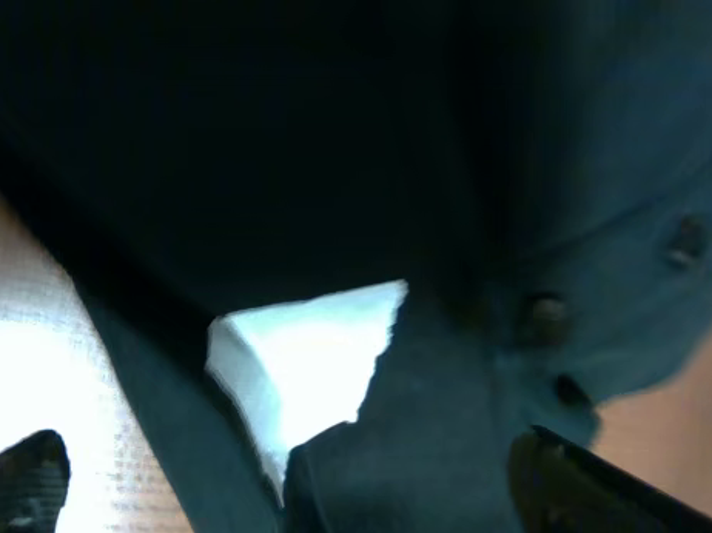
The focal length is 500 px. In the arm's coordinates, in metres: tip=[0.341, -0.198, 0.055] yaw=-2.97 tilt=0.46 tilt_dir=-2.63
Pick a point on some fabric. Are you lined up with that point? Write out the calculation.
Fabric: pixel (165, 102)
Going straight down, the gripper lands at: (200, 335)
Gap right in the picture ≈ -0.005 m
Gap up in the picture ≈ 0.065 m
Picture right, in the arm's axes = (cos(yaw), sin(yaw)) = (cos(-2.97), sin(-2.97)) = (-0.985, -0.171)
Picture up, in the arm's axes = (-sin(yaw), cos(yaw)) = (0.171, -0.985)
Move = gap right × picture right + gap up × picture up = -0.005 × (-0.985, -0.171) + 0.065 × (0.171, -0.985) = (0.016, -0.063) m
New position = tip + move = (0.341, -0.198) + (0.016, -0.063) = (0.357, -0.261) m
Length of the move = √(0.016² + (-0.063)²) = 0.065 m
Lined up (within 0.02 m)? 0.065 ≥ 0.02, so no
